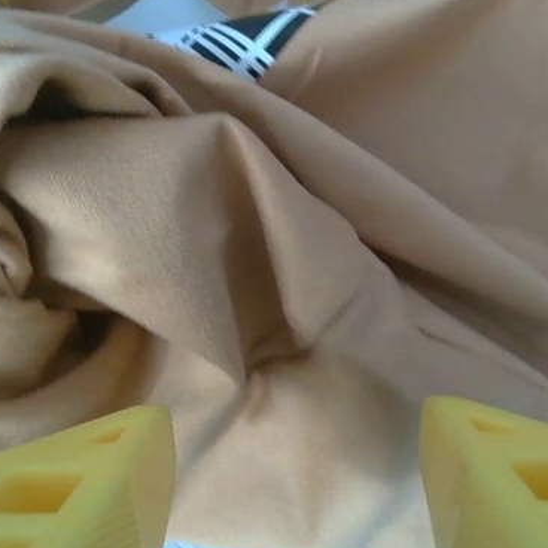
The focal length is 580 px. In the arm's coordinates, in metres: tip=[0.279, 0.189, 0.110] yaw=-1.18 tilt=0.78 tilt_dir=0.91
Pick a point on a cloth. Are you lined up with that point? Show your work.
Cloth: at (457, 191)
Going straight down, the gripper lands at: (365, 403)
Offset right in the picture: about 0.012 m
Offset up in the picture: about 0.057 m
Picture right, in the arm's axes = (cos(yaw), sin(yaw)) = (cos(-1.18), sin(-1.18)) = (0.381, -0.925)
Picture up, in the arm's axes = (-sin(yaw), cos(yaw)) = (0.925, 0.381)
Move = offset right * picture right + offset up * picture up = 0.012 * (0.381, -0.925) + 0.057 * (0.925, 0.381) = (0.057, 0.011) m
Target = tip + move = (0.279, 0.189) + (0.057, 0.011) = (0.336, 0.200) m
Length of the move = sqrt(0.057^2 + 0.011^2) = 0.058 m
Lined up (within 0.02 m)? 0.058 >= 0.02, so no
